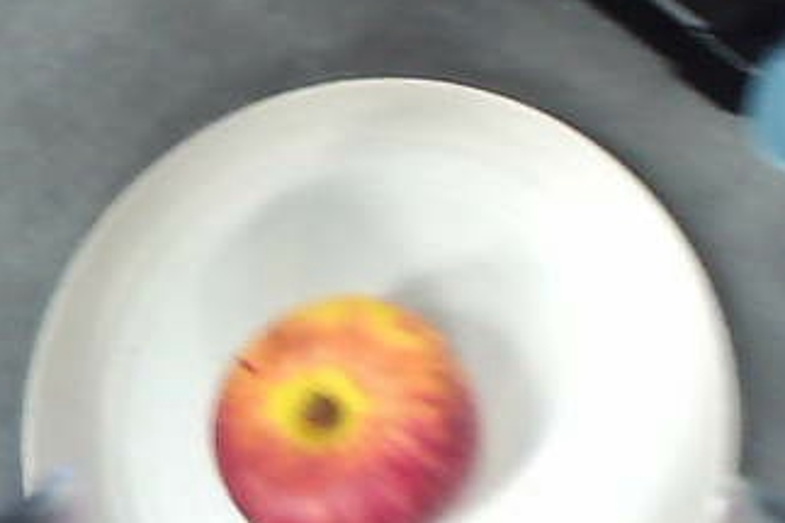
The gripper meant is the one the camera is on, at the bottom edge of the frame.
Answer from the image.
Input: Is the stem seen at column 322, row 409 on the left or right of the gripper as seen in the photo?
Output: left
Input: Give the along-axis distance from the fingertip plane to the stem seen at column 322, row 409.
Output: about 12 cm
